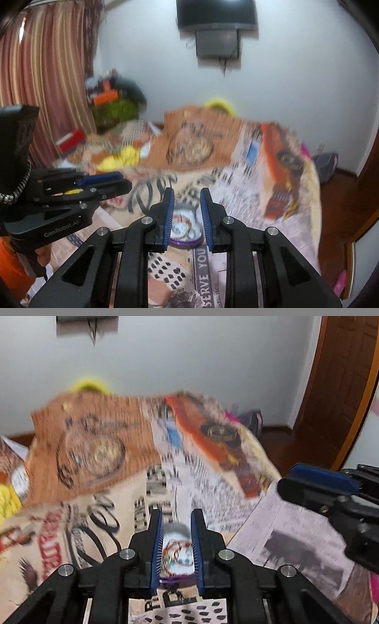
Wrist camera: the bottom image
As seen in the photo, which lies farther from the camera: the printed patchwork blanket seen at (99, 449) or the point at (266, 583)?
the printed patchwork blanket seen at (99, 449)
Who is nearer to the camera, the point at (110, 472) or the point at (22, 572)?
the point at (22, 572)
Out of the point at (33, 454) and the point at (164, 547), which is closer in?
the point at (164, 547)
